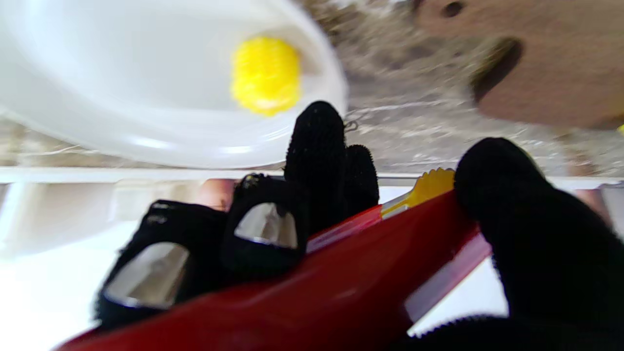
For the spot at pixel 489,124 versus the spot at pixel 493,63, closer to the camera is the spot at pixel 493,63.
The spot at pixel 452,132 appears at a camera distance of 30.4 cm.
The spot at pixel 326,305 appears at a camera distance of 6.2 cm.
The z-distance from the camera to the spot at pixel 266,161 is 30.7 cm.
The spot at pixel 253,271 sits 6.2 cm from the camera.
